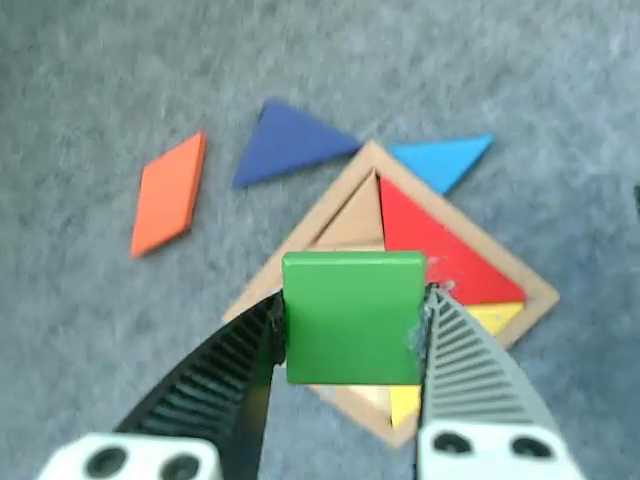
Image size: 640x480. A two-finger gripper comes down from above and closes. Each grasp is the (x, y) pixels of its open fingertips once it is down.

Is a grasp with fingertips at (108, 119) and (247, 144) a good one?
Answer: No

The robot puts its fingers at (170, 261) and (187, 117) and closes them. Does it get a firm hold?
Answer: Yes

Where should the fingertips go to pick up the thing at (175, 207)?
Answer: [[124, 182], [217, 208]]

